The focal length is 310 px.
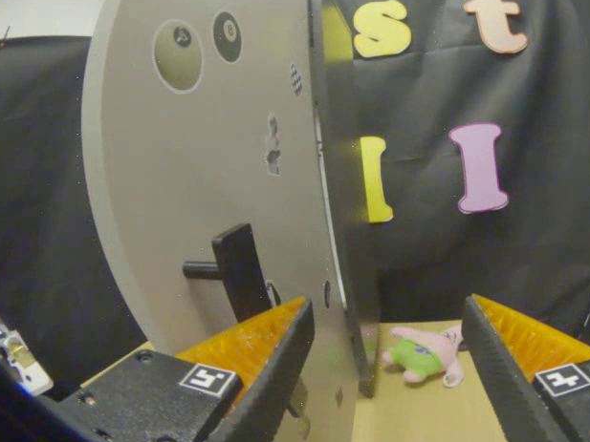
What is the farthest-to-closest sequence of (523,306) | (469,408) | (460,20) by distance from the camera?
(523,306) > (460,20) > (469,408)

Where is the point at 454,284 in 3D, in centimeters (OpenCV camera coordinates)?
(52.7, 26.6, 95.1)

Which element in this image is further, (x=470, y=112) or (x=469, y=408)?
(x=470, y=112)

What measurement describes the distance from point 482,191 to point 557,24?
746 mm

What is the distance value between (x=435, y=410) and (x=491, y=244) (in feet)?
2.10

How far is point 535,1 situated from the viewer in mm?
548

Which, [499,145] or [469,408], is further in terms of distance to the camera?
[499,145]

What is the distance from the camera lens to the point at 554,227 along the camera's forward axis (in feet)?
2.50

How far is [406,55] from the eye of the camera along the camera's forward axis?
0.80 m

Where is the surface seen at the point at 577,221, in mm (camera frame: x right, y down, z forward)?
(893, 31, 712)

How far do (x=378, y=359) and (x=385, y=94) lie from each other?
2.913 ft

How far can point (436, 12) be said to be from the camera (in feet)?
2.36

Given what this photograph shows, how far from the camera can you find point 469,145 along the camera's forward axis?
79.9cm

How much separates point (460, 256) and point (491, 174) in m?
0.33

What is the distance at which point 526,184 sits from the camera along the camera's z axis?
0.77 meters

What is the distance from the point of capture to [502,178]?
2.592 ft

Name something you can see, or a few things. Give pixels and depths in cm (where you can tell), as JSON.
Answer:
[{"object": "shoe cabinet door", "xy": [211, 151]}, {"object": "dark door handle", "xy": [235, 269]}, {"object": "plush toy", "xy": [427, 355], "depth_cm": 60.8}]

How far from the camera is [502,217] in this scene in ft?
2.72
